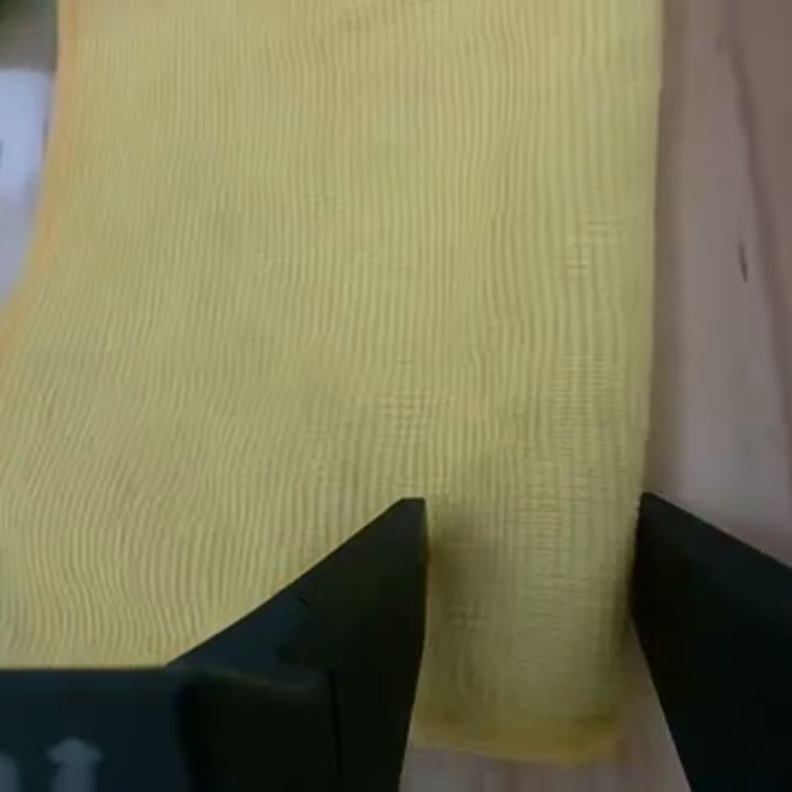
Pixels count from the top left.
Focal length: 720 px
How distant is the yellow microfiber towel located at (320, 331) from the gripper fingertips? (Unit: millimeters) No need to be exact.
roughly 53 mm
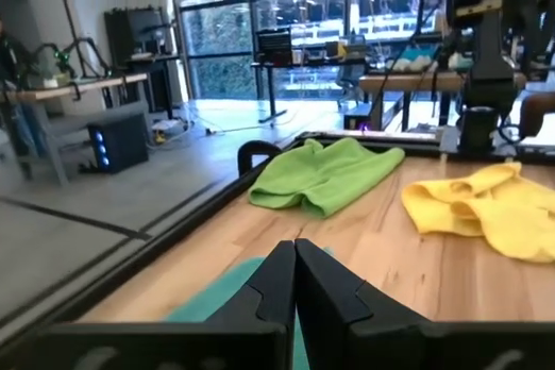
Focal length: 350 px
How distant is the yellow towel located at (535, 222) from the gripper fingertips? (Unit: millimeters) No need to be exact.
roughly 448 mm
